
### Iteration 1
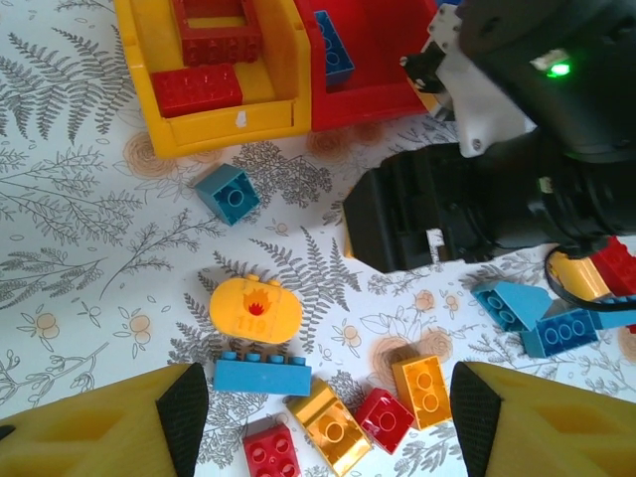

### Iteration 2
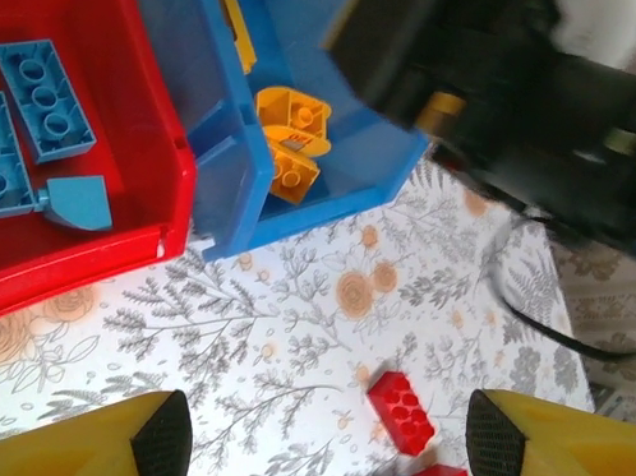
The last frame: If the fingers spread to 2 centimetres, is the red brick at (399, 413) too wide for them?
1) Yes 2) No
1
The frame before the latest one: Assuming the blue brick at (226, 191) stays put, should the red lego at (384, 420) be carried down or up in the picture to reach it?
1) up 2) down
1
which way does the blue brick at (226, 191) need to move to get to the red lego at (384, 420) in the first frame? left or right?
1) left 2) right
2
